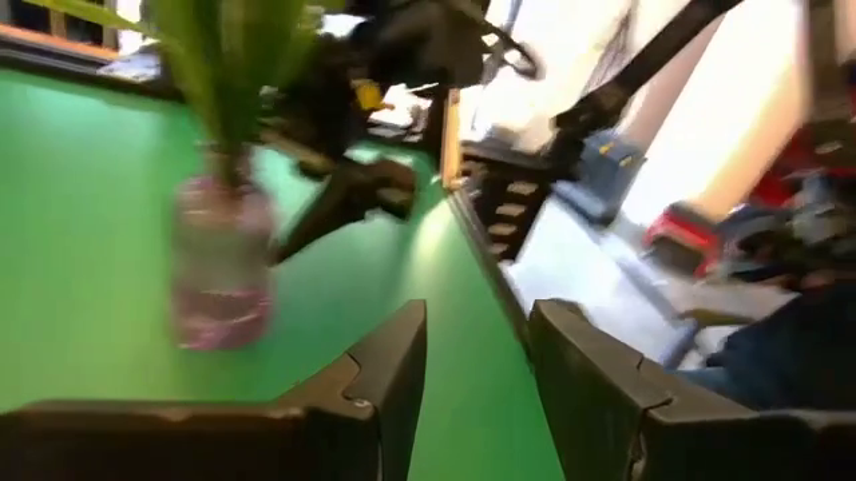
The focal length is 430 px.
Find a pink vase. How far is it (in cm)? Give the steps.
Location: (224, 214)
Endpoints: (174, 249), (266, 249)
Size in pixels = 266 - 174 = 92 px
Actual size ~ 4.9 cm
Distance = focal length * actual size / size in pixels = 430 * 4.9 / 92 = 22.9 cm
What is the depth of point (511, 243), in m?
0.799
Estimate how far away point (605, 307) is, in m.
2.034
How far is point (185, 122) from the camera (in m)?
0.527
